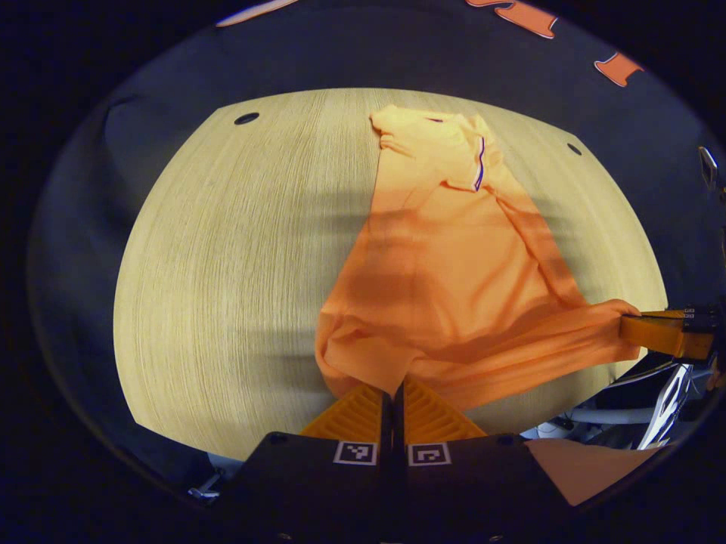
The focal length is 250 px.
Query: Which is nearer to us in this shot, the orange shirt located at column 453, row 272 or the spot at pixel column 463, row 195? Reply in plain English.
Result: Weighing the orange shirt located at column 453, row 272 against the spot at pixel column 463, row 195 for camera distance, the nearer is the orange shirt located at column 453, row 272.
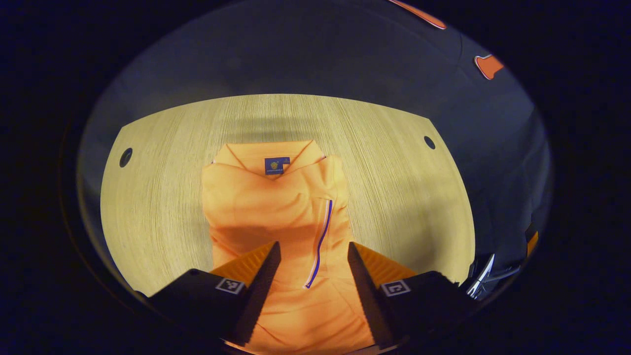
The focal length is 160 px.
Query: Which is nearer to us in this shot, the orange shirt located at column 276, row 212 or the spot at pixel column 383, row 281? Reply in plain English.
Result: Weighing the orange shirt located at column 276, row 212 against the spot at pixel column 383, row 281 for camera distance, the nearer is the spot at pixel column 383, row 281.
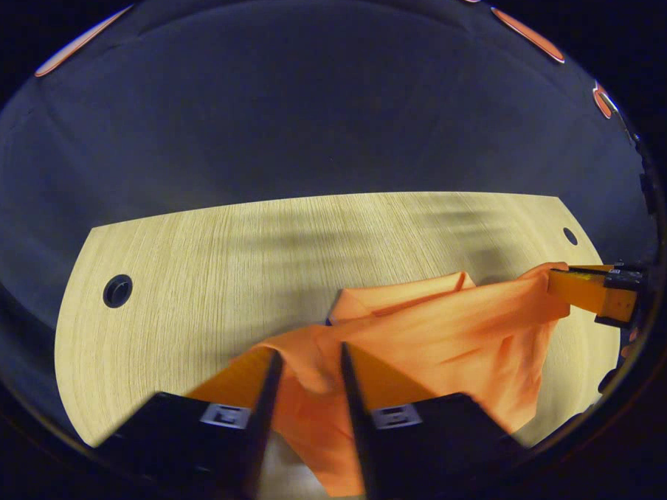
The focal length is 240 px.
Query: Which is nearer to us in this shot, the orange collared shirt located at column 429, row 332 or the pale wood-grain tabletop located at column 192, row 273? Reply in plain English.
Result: Weighing the orange collared shirt located at column 429, row 332 against the pale wood-grain tabletop located at column 192, row 273 for camera distance, the nearer is the orange collared shirt.
